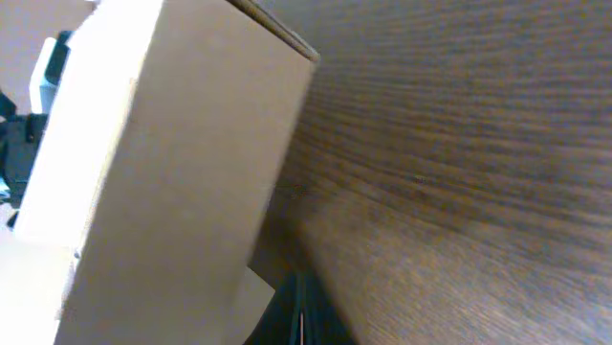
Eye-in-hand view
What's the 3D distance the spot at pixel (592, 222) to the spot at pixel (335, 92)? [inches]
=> approx 4.3 in
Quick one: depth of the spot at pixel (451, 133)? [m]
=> I'd estimate 0.113 m.
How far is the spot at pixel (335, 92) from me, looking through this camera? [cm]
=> Maybe 15.6 cm.
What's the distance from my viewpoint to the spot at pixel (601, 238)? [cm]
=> About 8.4 cm.
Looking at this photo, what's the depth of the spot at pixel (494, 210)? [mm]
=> It's about 104 mm away.
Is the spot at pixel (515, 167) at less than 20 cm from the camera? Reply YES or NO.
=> YES
